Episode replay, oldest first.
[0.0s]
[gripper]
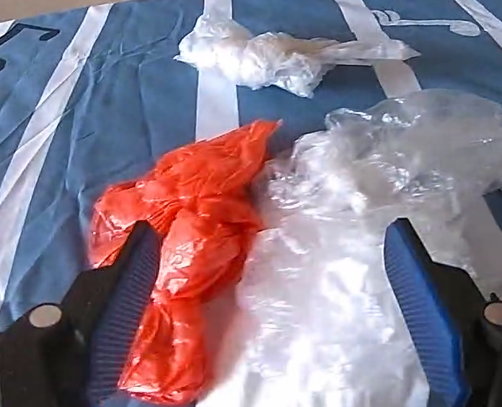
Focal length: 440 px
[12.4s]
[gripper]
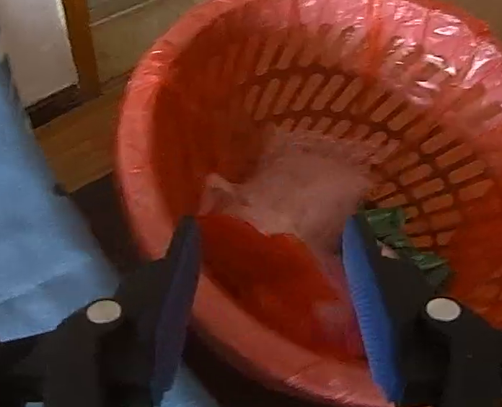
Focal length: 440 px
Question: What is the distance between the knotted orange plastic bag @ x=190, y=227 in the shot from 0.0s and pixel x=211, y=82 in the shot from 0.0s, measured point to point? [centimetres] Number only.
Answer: 16.2

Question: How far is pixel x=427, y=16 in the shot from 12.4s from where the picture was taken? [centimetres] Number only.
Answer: 28.3

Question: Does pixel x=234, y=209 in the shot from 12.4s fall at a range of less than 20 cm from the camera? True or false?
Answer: False.

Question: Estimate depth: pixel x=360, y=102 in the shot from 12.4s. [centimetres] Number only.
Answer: 36.4

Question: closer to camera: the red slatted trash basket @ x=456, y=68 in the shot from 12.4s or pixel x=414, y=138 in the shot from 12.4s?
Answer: red slatted trash basket @ x=456, y=68 in the shot from 12.4s

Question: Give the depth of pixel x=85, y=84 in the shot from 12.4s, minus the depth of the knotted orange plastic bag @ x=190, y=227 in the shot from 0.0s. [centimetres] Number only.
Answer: 89.2

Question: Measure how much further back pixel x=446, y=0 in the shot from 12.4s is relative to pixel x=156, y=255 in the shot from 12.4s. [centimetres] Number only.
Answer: 148.1

